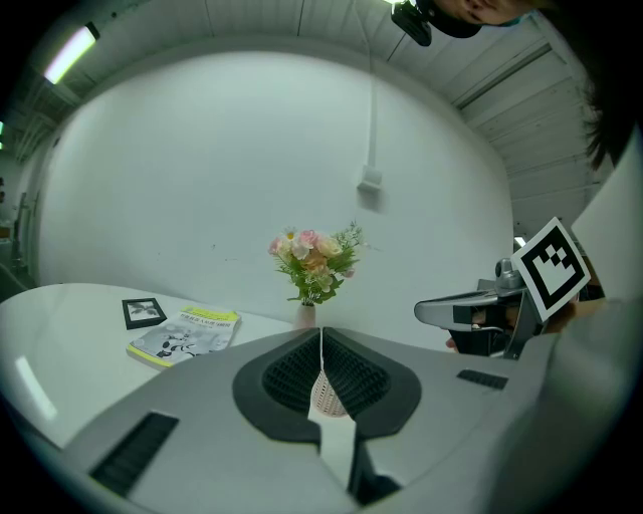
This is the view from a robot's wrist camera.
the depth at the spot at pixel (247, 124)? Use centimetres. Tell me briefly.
The spot at pixel (247, 124) appears at a camera distance of 47.7 cm.
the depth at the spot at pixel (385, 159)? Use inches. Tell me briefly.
Measured from the camera, the spot at pixel (385, 159) is 23.6 in away.
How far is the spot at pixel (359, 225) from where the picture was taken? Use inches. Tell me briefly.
Looking through the camera, the spot at pixel (359, 225) is about 22.9 in away.
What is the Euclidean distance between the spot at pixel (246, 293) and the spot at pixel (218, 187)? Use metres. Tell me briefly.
From the spot at pixel (246, 293) to the spot at pixel (218, 187) it is 0.411 m.
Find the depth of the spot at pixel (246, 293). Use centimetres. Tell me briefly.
The camera is separated from the spot at pixel (246, 293) by 50.9 cm.
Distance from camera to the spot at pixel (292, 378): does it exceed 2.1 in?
Yes
